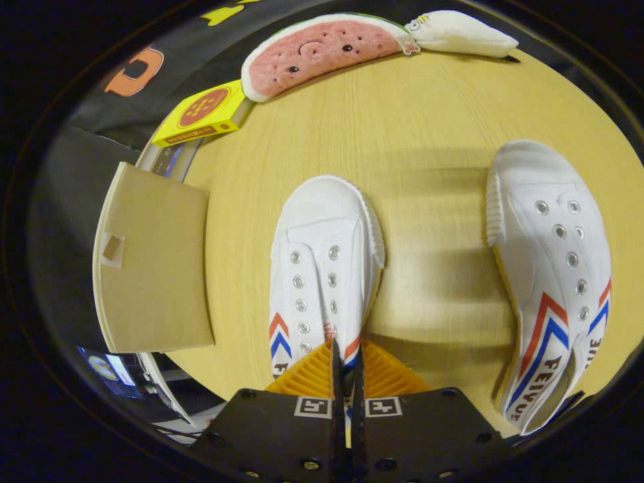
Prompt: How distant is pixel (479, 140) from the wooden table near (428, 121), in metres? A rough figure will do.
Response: 0.06 m

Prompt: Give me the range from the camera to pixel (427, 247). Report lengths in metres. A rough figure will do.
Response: 0.15 m

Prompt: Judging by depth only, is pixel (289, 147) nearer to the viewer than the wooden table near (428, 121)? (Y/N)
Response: N

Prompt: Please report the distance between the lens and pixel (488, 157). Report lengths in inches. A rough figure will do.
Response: 5 in

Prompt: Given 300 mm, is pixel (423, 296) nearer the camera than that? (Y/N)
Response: Y

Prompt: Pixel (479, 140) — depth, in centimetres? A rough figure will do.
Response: 14 cm

